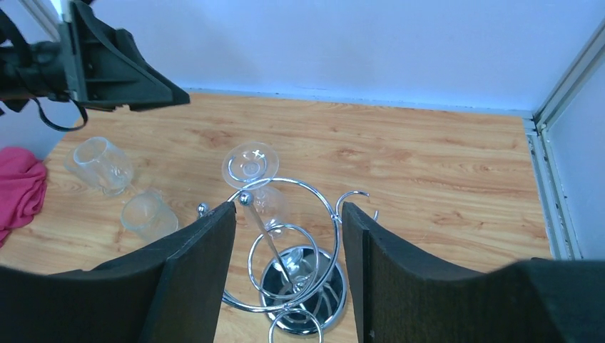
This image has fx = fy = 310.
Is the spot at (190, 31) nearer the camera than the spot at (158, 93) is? No
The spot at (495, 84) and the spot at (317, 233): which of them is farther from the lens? The spot at (495, 84)
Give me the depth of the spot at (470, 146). 633 millimetres
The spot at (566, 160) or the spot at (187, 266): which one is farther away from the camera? The spot at (566, 160)
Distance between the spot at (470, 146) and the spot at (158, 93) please 593 millimetres
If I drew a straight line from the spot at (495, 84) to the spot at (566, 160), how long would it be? 204 millimetres
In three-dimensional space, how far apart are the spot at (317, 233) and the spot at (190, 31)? 552 millimetres
